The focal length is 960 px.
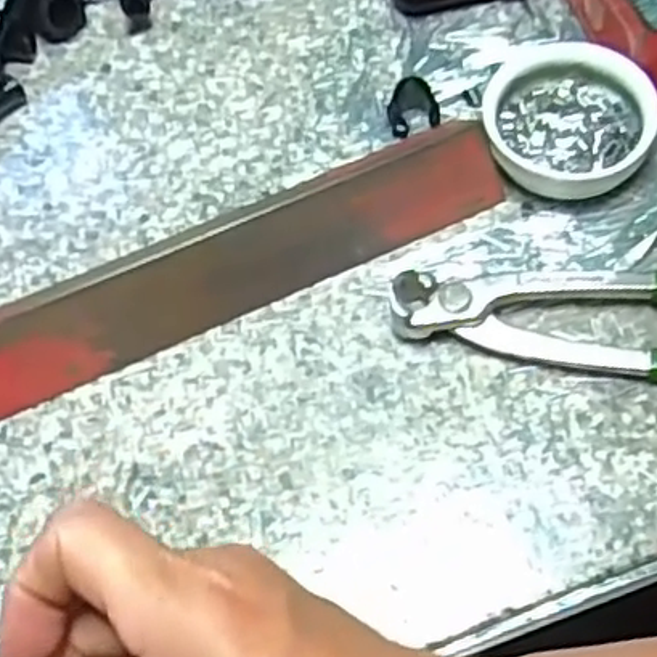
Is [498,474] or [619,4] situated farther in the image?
[619,4]

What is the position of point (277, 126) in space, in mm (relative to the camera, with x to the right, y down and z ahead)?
(-23, -93, 451)

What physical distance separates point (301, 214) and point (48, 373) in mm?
116

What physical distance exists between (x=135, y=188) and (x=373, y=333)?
132mm

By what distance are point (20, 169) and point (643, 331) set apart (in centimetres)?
28.5

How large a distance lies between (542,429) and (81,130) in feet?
0.84

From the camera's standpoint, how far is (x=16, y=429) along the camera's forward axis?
388 millimetres

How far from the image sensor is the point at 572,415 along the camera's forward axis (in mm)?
363

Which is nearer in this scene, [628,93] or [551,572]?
[551,572]

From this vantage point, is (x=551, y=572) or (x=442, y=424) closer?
(x=551, y=572)

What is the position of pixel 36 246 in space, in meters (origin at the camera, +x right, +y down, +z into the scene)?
(-0.125, -0.035, 0.432)

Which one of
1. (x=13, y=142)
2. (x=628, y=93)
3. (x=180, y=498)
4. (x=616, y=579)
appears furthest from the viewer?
(x=13, y=142)

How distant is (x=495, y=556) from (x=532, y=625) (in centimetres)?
2.7

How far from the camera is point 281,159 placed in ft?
1.44

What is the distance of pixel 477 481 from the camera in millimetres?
354

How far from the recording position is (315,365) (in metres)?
0.39

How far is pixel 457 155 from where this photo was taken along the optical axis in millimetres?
404

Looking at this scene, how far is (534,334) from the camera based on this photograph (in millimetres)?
380

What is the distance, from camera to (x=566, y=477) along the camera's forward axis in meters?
0.35

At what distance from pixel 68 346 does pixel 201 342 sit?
5.1 centimetres

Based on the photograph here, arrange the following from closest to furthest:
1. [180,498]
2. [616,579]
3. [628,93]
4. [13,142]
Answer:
1. [616,579]
2. [180,498]
3. [628,93]
4. [13,142]

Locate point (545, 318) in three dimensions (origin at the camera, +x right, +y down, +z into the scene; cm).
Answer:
(8.8, -0.4, 38.4)

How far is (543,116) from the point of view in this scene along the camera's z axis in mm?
426
